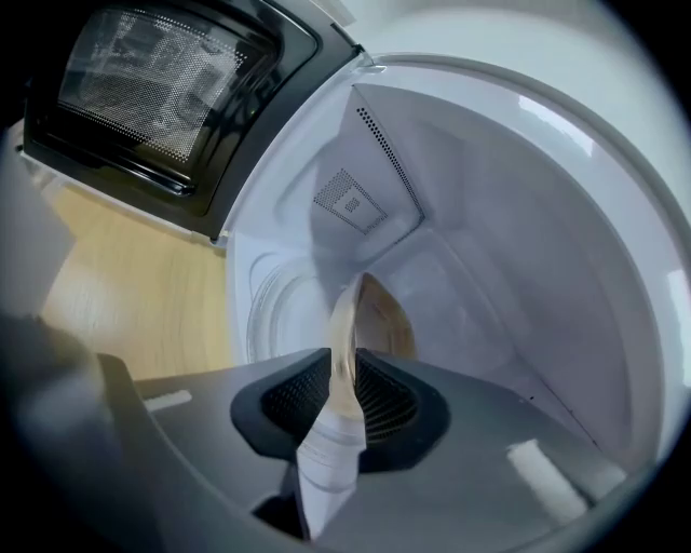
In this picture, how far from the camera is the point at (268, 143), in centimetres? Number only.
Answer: 10.9
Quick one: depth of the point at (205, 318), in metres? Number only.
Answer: 0.129
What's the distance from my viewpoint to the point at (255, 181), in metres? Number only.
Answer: 0.131
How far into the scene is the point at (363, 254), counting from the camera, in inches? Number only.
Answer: 12.9
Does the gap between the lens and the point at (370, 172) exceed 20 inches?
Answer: Nope
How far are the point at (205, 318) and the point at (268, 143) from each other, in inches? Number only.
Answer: 6.8
